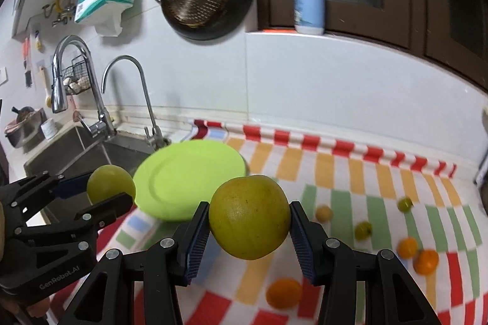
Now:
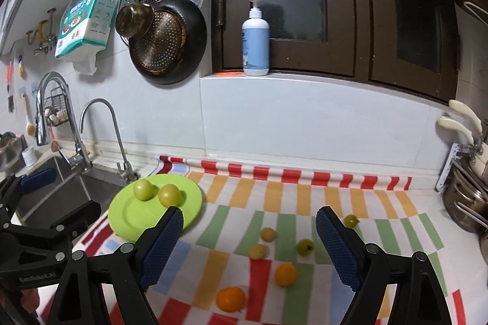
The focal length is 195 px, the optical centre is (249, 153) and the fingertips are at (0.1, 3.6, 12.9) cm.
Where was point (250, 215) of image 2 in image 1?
[301, 189]
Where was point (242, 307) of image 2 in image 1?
[294, 302]
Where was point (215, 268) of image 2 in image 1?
[263, 253]
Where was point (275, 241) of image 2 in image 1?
[331, 221]
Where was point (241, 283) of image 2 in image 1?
[294, 272]
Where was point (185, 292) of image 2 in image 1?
[225, 283]
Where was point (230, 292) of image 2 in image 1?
[281, 283]
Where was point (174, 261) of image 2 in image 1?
[212, 245]
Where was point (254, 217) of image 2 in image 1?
[306, 192]
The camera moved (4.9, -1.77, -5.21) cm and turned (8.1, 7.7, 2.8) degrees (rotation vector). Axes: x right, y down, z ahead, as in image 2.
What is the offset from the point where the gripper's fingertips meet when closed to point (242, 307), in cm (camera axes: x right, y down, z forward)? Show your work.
Match in image 1: (294, 302)
Lens distortion: too large to triangulate
Estimated depth ≈ 19.3 cm
Right of the camera ≈ -0.9 cm
Down from the camera ≈ 19.9 cm
Offset = (right, down, depth) − fingertips = (-0.9, 19.9, 19.3) − (0.1, 3.6, 12.9) = (-1.0, 16.3, 6.4) cm
Is that point where the fingertips would close? no
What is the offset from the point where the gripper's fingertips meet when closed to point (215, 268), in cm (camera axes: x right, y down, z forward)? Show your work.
Match in image 1: (263, 253)
Lens distortion: too large to triangulate
Estimated depth ≈ 26.6 cm
Right of the camera ≈ -5.3 cm
Down from the camera ≈ 18.1 cm
Offset = (right, down, depth) − fingertips = (-5.3, 18.1, 26.6) − (0.1, 3.6, 12.9) = (-5.4, 14.5, 13.7) cm
Is that point where the fingertips would close? no
